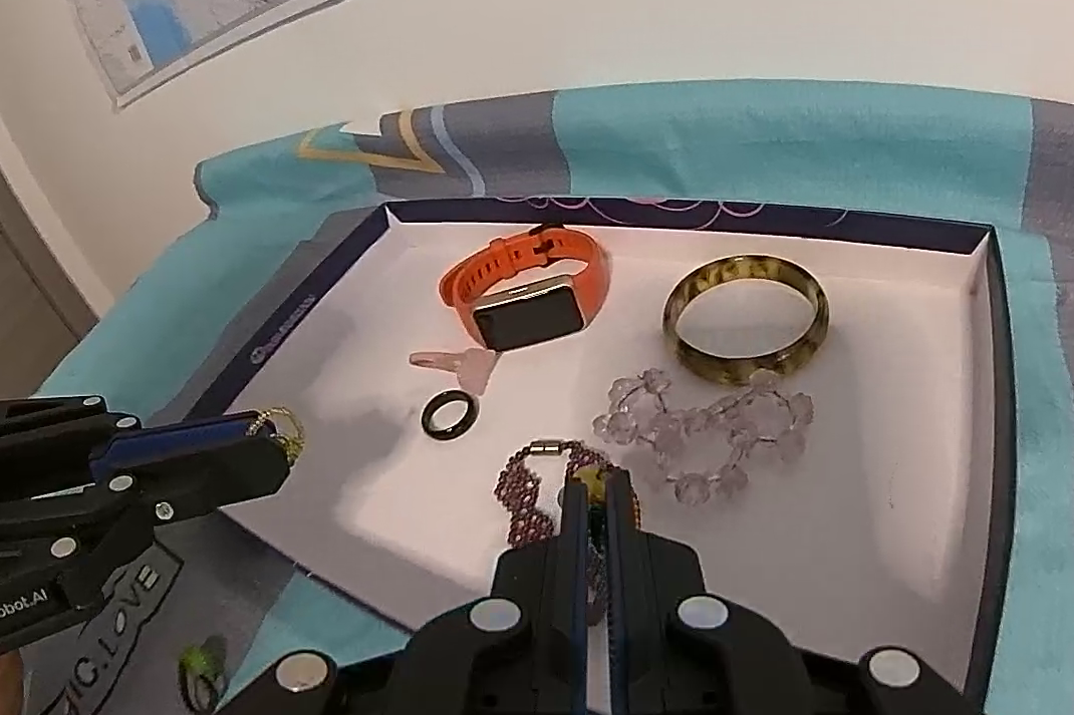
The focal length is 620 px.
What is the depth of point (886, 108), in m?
0.251
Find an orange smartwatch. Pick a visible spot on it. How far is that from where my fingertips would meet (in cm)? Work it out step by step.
Where the fingertips would meet: at (596, 513), depth ≈ 12.9 cm
Orange smartwatch: at (549, 308), depth ≈ 23.6 cm
Ahead = object depth - fingertip depth = 23.6 - 12.9 = 10.7 cm
Right of the fingertips ≈ -1.7 cm
Down from the fingertips ≈ -5.0 cm
Distance = √(ahead² + right² + down²) = √(10.7² + (-1.7)² + (-5.0)²) = 11.9 cm
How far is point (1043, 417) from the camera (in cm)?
15.9
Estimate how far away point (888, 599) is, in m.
0.140
